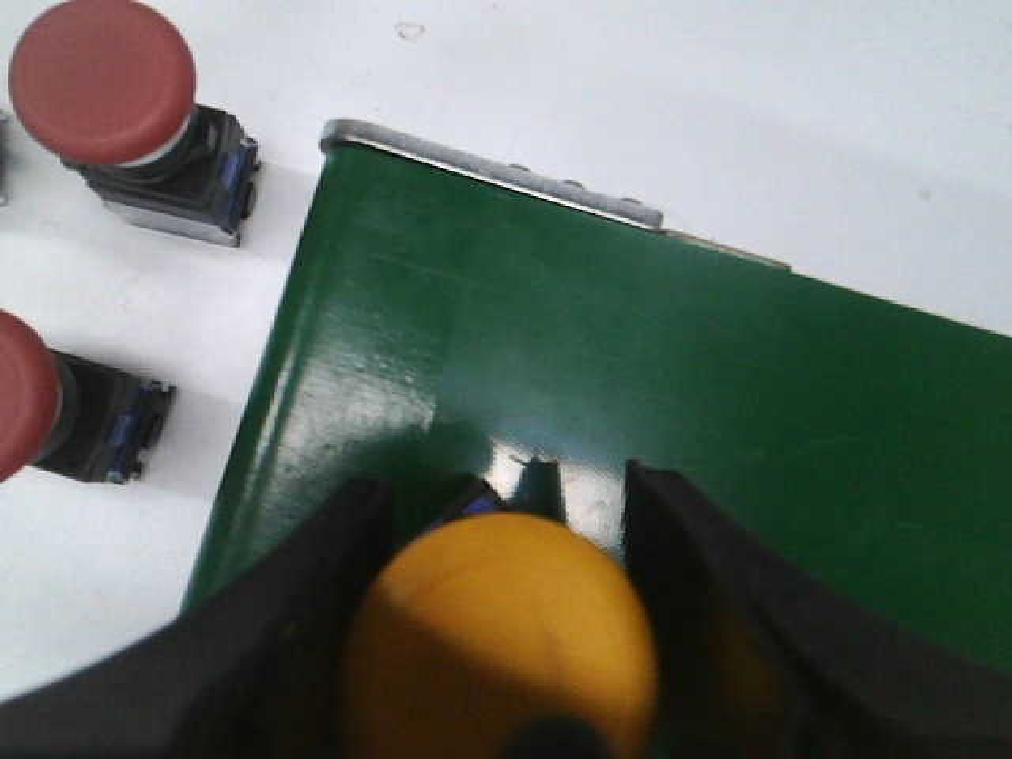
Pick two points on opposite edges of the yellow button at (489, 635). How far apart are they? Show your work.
Physical size ~ 3.8 cm
Edges: (348, 635), (650, 635)
Apparent size = 650 - 348 = 302 px
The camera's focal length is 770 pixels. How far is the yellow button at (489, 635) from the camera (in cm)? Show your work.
Depth = focal length * physical size / apparent size = 770 * 3.8 / 302 = 9.7 cm
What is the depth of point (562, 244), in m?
0.176
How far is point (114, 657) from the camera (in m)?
0.072
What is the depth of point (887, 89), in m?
0.270
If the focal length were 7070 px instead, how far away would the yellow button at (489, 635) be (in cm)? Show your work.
Depth = focal length * physical size / apparent size = 7070 * 3.8 / 302 = 89.0 cm
